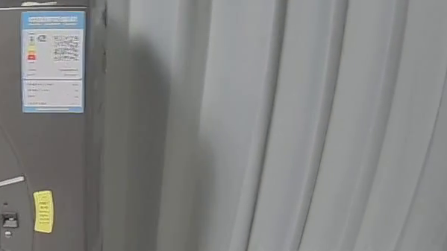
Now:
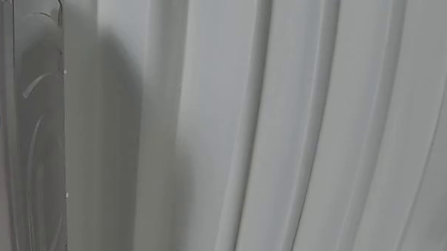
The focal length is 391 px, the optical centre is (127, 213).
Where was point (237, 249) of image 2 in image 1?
[252, 237]
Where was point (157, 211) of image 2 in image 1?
[180, 201]
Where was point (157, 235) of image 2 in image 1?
[179, 224]
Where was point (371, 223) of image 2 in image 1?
[376, 214]
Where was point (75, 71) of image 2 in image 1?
[107, 70]
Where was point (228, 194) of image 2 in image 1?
[246, 185]
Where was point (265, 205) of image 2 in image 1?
[279, 196]
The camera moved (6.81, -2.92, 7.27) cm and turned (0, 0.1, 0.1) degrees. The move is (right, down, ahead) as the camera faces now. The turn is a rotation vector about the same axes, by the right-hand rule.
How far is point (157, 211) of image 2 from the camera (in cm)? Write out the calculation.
In image 1: (180, 201)
Lens distortion: small
With the camera's turn undone = (180, 201) rotated by (0, -0.1, -0.1) degrees = (179, 201)
Shift in x = 179 - 157 = 22 px
Pixels from centre = 179 - 127 = 52 px
Depth = (focal length * move right - pixels from centre * move ahead) / shift = (391 * 6.81 - 52 * 7.27) / 22 = (2662.71 - 378.04) / 22 = 2284.67 / 22 = 103.8 cm
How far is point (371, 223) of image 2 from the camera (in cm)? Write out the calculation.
In image 1: (376, 214)
Lens distortion: too large to triangulate
Estimated depth ≈ 108.7 cm
